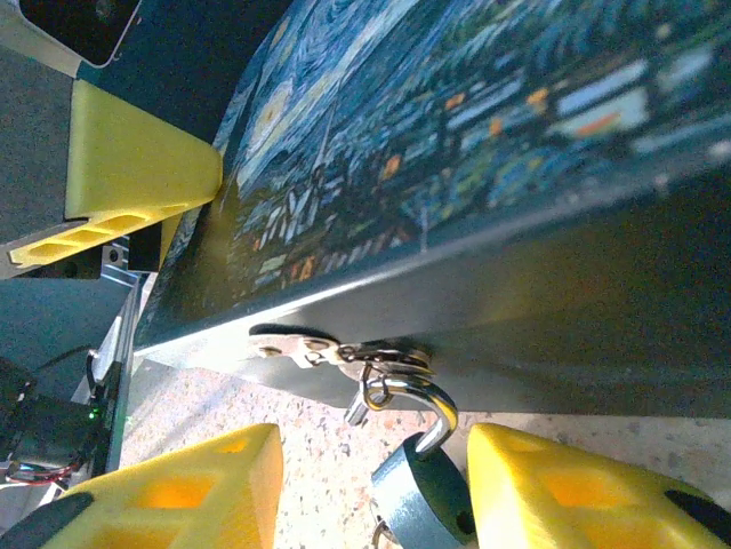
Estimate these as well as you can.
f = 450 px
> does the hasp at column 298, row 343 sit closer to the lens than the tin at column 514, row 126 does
no
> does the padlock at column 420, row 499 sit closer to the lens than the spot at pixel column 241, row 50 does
yes
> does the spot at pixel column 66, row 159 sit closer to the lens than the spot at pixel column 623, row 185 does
no
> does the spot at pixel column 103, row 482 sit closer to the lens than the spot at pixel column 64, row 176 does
yes
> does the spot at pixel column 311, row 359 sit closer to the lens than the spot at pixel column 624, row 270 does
no
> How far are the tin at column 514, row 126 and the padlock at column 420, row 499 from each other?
8.4 centimetres
